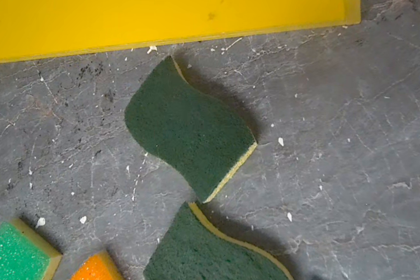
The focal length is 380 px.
the dark-green wavy sponges @ (189, 129) real width (centimetres) ... 6.8
the dark-green wavy sponges @ (189, 129) depth value (centimetres) ... 31.5
the dark-green wavy sponges @ (189, 129) real-world length (centimetres) ... 11.0
